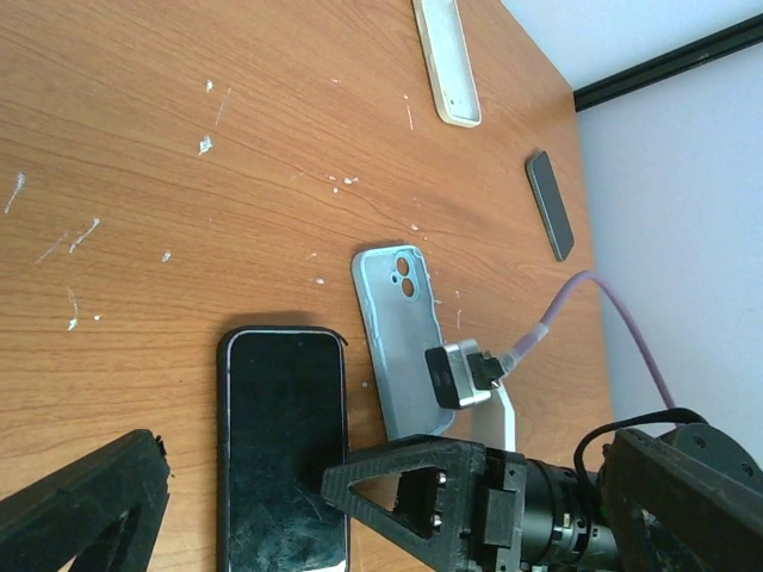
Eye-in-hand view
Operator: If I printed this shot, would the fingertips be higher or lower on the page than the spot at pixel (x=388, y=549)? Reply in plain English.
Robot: In the shot, the fingertips appear higher than the spot at pixel (x=388, y=549).
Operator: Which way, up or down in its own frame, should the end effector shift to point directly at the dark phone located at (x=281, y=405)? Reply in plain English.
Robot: In the gripper frame, the vertical direction toward the dark phone located at (x=281, y=405) is down.
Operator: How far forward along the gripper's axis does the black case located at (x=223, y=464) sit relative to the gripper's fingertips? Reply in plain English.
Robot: The black case located at (x=223, y=464) is 10 centimetres ahead.
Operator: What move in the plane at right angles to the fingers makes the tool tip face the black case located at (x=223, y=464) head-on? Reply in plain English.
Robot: 8 centimetres to the left and 11 centimetres down, roughly.
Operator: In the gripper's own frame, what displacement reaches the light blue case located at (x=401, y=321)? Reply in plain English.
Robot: The TCP reaches the light blue case located at (x=401, y=321) after a tool-frame translation of 1 centimetre to the right, 10 centimetres down and 25 centimetres forward.
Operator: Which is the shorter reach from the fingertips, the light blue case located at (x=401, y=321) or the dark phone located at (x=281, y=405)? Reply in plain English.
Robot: The answer is the dark phone.
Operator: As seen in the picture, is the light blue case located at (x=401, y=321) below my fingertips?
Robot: No.
